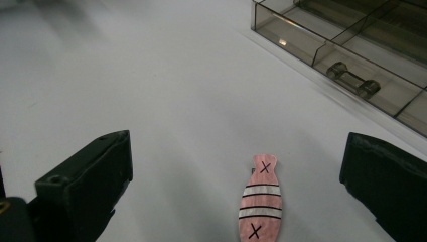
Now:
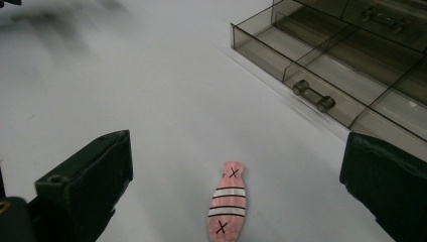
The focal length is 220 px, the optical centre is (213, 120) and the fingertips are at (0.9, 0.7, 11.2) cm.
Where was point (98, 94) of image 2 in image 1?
[107, 79]
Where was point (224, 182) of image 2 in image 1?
[255, 178]
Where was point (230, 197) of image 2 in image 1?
[262, 195]
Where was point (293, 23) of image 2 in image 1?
[319, 3]
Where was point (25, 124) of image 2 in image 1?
[27, 112]
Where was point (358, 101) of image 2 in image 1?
[410, 83]
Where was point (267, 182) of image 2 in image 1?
[303, 178]
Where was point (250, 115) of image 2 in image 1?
[278, 103]
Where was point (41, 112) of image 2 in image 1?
[45, 99]
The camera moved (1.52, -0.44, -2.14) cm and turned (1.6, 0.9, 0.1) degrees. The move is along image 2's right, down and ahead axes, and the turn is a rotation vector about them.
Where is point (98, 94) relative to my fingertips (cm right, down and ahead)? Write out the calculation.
In image 1: (107, 79)
Lens distortion: small
Without the rotation = (107, 79) rotated by (-1.6, -0.9, -0.1) degrees = (103, 85)
Shift in y = 85 - 94 = -9 px, too small to triangulate
Estimated depth ≈ 22.4 cm
Right of the camera = (x - centre x) × depth / focal length = (98 - 213) × 22.4 / 220 = -11.7 cm
Down from the camera = (y - centre y) × depth / focal length = (94 - 120) × 22.4 / 220 = -2.6 cm
Offset = (right, down, depth) - fingertips = (-11.7, -2.6, 22.4) - (0.9, 0.7, 11.2) = (-12.6, -3.3, 11.2) cm
Is that point where the fingertips would close? no
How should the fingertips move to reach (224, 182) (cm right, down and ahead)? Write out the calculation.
In image 1: (255, 178)
Lens distortion: small
Without the rotation = (255, 178) rotated by (-1.6, -0.9, -0.1) degrees = (252, 184)
Shift in x = 252 - 224 = 28 px
Pixels from centre = 252 - 213 = 39 px
Depth = (focal length × move right - pixels from centre × move ahead) / shift = (220 × 1.52 - 39 × (-2.14)) / 28 = (334.4 - (-83.46)) / 28 = 417.86 / 28 = 14.9 cm
Right of the camera = (x - centre x) × depth / focal length = (224 - 213) × 14.9 / 220 = 0.7 cm
Down from the camera = (y - centre y) × depth / focal length = (182 - 120) × 14.9 / 220 = 4.2 cm
Offset = (right, down, depth) - fingertips = (0.7, 4.2, 14.9) - (0.9, 0.7, 11.2) = (-0.2, 3.5, 3.7) cm
Is that point where the fingertips would close? no
